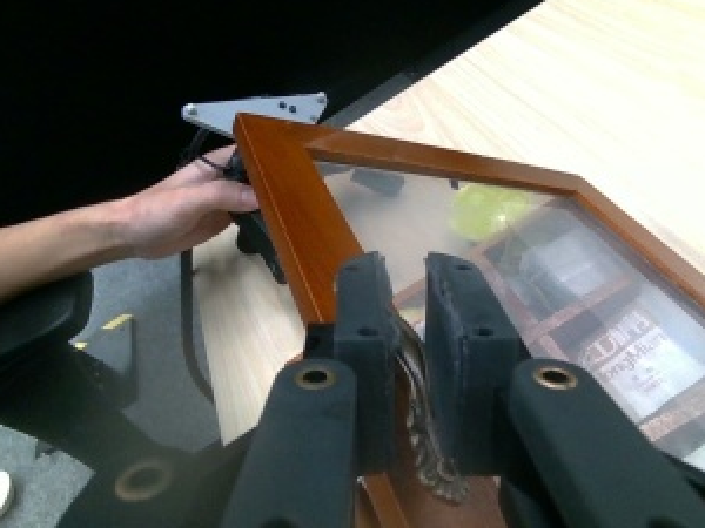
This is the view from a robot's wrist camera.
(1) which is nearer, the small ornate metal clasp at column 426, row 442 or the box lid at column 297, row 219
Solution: Going with the small ornate metal clasp.
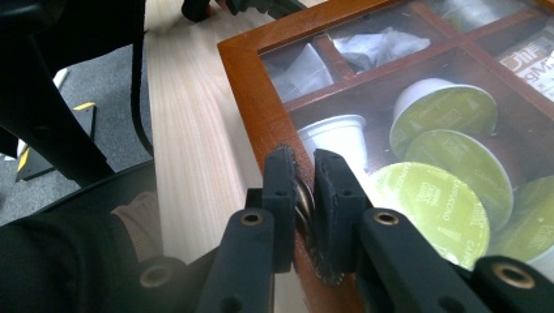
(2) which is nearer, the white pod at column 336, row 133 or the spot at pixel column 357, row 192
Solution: Going with the spot at pixel column 357, row 192.
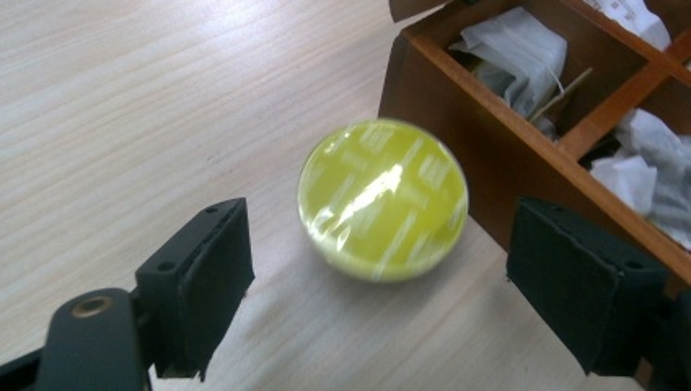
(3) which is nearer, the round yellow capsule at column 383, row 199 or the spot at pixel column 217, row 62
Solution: Going with the round yellow capsule at column 383, row 199.
